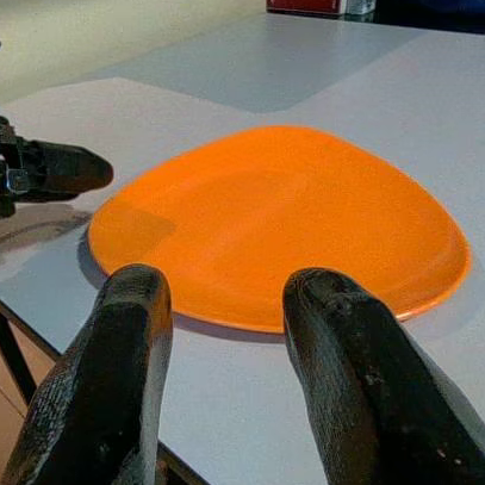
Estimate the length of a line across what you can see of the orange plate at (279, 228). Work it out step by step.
True size ≈ 22.0 cm
Edge pixels: (91, 249), (445, 211)
Size in the image = √((445 - 91)² + (249 - 211)²) = 356 px
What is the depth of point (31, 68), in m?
0.599
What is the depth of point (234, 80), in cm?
56.3
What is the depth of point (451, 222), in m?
0.282
